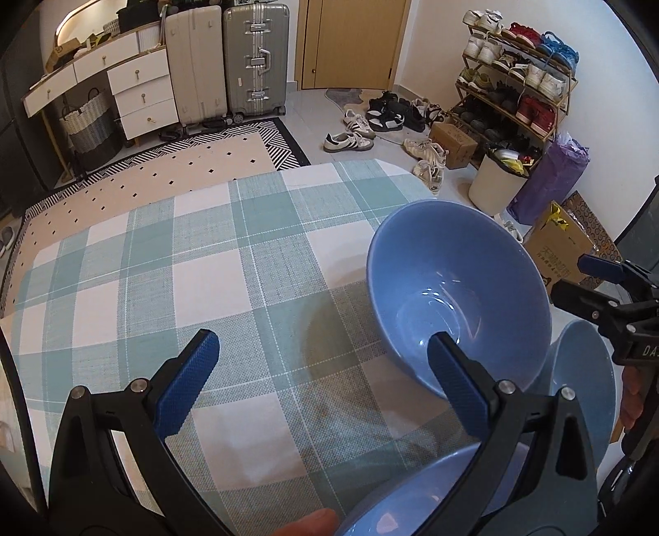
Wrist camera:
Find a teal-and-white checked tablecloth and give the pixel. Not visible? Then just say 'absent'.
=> <198, 264>
